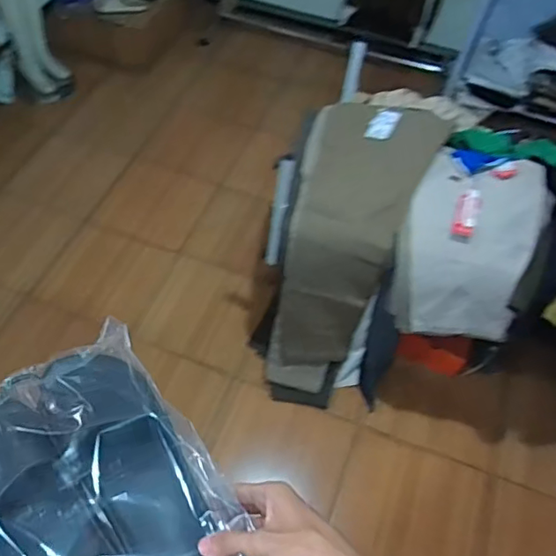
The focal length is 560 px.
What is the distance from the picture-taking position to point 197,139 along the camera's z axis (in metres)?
2.465

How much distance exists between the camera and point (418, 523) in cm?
152.9

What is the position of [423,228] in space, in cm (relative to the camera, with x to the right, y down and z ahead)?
(34.7, -11.0, 145.2)

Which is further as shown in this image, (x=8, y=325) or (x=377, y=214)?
(x=8, y=325)

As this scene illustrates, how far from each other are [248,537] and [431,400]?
60.79 inches

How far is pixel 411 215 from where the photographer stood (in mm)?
1472

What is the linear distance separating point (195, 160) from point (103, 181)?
15.09 inches

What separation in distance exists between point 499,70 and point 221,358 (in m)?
1.793

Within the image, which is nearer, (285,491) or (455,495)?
(285,491)

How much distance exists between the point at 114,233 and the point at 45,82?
0.982 meters

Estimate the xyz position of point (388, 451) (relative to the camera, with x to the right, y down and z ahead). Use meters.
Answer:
(0.304, 0.504, 1.602)

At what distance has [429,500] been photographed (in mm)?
1561

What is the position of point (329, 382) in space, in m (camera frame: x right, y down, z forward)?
(0.151, 0.336, 1.747)

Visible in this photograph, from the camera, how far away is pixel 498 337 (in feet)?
4.690

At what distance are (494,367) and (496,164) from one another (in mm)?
604

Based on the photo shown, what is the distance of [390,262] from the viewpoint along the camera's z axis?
1.495 m

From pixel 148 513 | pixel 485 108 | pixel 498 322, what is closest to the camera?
pixel 148 513

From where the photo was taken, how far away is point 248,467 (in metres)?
1.750

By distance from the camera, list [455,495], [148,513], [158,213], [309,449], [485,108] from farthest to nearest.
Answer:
[485,108] → [158,213] → [309,449] → [455,495] → [148,513]

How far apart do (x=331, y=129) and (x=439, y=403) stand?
0.942 metres

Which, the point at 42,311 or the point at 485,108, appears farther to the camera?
the point at 485,108

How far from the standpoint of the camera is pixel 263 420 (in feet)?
5.813

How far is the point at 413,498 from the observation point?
1552 millimetres
